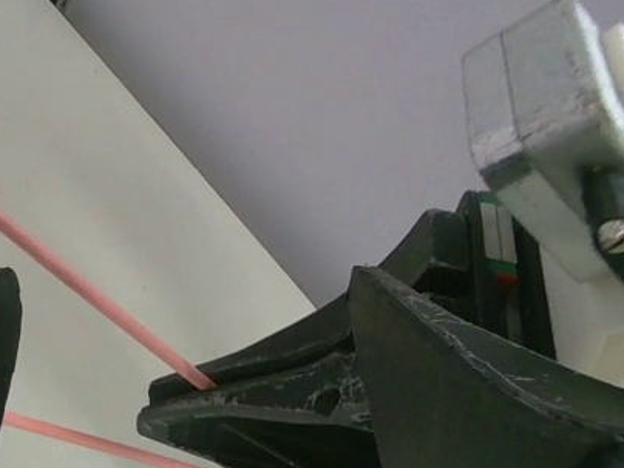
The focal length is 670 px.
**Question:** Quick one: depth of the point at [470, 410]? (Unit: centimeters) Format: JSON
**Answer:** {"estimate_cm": 9.2}

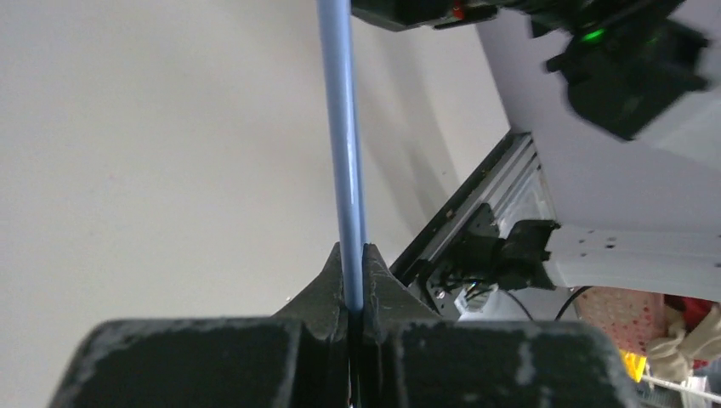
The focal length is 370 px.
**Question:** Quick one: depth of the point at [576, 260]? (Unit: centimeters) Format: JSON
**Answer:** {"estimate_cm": 41.1}

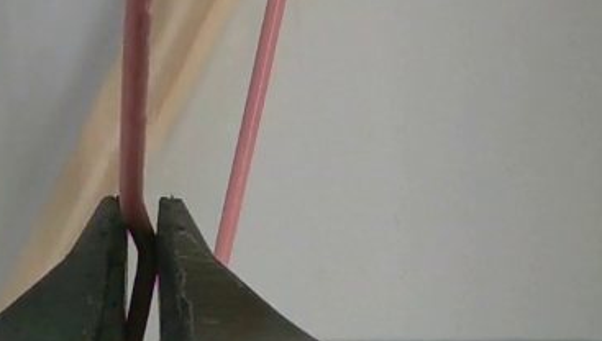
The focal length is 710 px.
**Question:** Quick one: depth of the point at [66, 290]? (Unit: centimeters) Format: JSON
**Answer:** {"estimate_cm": 9.0}

